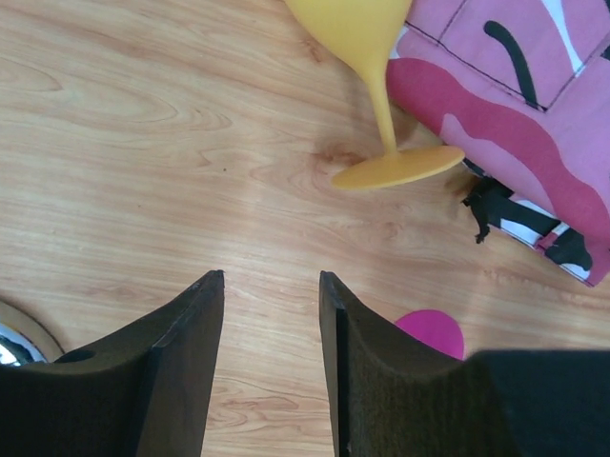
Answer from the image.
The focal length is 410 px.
(1) Find the distance between the spot at pixel x=433, y=112 and the camera.
Solution: 24.4 cm
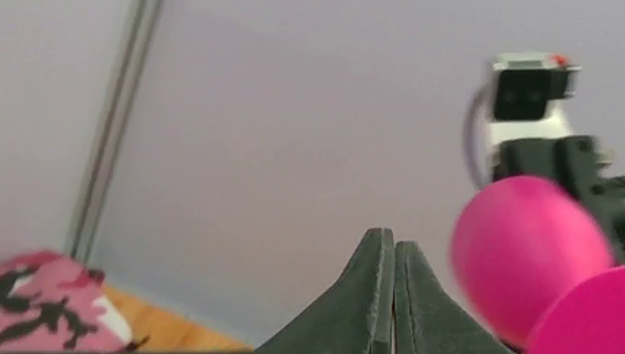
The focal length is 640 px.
(2) Find the distance between the spot at pixel x=49, y=200 and the camera.
Solution: 89.9 cm
